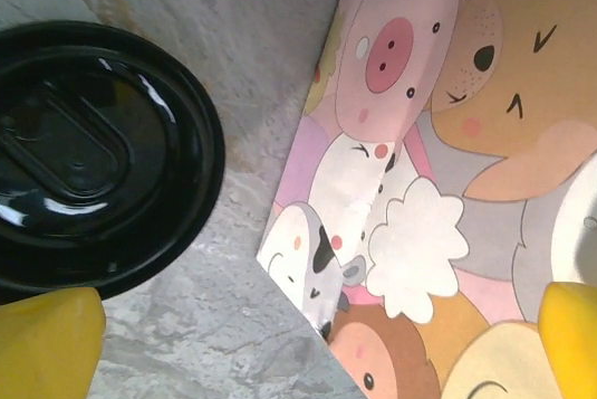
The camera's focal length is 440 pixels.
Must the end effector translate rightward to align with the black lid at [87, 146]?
No
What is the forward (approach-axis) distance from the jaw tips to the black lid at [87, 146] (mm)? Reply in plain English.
Counting only the direction the gripper points, the black lid at [87, 146] is ahead of the jaw tips by 64 millimeters.
